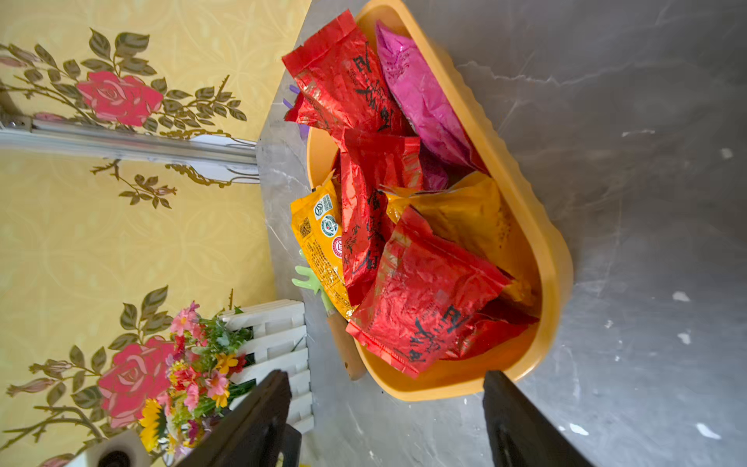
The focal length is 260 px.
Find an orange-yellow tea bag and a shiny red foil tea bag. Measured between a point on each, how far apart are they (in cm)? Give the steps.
Orange-yellow tea bag: at (468, 215), depth ≈ 11.4 cm
Shiny red foil tea bag: at (333, 67), depth ≈ 17.4 cm
Offset across the image ≈ 11.8 cm
Depth offset = 17.4 − 11.4 = 6.0 cm
Straight-line distance = √(offset across the image² + depth offset²) = √(11.8² + 6.0²) = 13.2 cm
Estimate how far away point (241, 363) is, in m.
0.386
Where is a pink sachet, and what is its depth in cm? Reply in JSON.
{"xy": [418, 94], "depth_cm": 16.4}
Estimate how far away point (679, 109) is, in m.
0.120
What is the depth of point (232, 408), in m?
0.371
